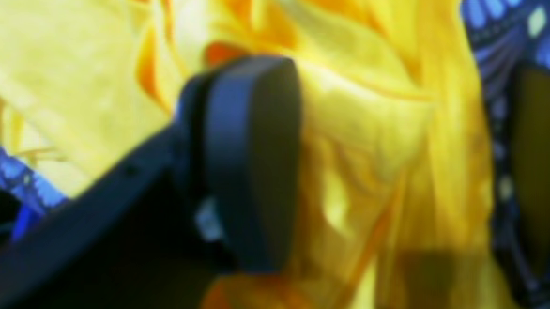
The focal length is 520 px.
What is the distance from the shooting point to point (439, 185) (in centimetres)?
11.6

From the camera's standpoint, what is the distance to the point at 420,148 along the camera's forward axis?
0.381 ft

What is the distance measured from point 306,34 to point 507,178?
56mm

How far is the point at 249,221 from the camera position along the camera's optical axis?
91 millimetres

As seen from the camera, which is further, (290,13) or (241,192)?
(290,13)

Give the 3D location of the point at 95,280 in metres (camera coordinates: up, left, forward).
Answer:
(-0.016, 0.022, 0.074)

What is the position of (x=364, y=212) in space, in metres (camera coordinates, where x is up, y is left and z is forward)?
(-0.014, -0.022, 0.123)

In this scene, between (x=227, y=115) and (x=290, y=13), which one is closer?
(x=227, y=115)

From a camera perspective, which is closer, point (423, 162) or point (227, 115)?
point (227, 115)

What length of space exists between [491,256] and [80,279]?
86mm

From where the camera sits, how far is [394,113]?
0.381 feet

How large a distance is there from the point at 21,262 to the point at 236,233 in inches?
1.23

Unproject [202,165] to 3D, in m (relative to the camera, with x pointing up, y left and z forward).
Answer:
(-0.002, 0.011, 0.088)

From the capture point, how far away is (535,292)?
0.364 feet

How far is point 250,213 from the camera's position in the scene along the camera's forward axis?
0.295ft

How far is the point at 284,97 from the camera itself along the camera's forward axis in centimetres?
10.2

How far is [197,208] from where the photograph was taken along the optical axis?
90mm

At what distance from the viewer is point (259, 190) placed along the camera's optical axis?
9.1 centimetres

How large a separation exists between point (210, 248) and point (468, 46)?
2.74 inches

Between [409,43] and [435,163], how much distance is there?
0.095 ft

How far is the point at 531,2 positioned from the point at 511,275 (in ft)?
0.209
